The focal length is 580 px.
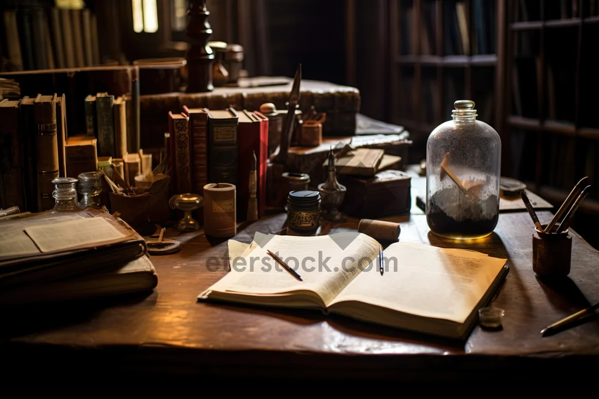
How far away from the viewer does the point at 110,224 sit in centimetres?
131

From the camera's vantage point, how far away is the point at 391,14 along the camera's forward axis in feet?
14.2

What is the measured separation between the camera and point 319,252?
138cm

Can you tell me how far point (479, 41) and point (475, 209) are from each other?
2.13 metres

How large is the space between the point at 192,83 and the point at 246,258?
107cm

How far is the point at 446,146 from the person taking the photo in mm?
1531

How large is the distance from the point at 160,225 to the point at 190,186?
14 centimetres

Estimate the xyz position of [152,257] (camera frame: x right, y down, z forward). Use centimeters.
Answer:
(-37, 15, 146)

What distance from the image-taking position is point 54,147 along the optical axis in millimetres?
1584

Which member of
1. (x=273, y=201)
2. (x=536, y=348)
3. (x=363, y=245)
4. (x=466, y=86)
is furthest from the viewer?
(x=466, y=86)

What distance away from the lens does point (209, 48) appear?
2213mm

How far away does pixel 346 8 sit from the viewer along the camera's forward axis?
4402 millimetres

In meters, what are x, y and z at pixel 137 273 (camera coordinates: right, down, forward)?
(-0.33, 0.15, 1.20)

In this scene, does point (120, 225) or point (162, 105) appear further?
point (162, 105)

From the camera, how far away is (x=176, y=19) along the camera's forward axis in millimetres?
3873

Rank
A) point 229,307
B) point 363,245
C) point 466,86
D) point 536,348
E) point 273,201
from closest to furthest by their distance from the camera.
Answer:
1. point 536,348
2. point 229,307
3. point 363,245
4. point 273,201
5. point 466,86

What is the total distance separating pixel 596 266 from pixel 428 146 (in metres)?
0.50

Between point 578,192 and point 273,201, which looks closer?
point 578,192

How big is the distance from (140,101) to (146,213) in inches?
25.0

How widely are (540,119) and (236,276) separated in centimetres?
213

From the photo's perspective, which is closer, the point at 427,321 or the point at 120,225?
the point at 427,321

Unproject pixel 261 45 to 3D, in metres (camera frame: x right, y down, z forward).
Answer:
(-0.28, -1.12, 4.25)

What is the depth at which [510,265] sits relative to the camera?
139 cm
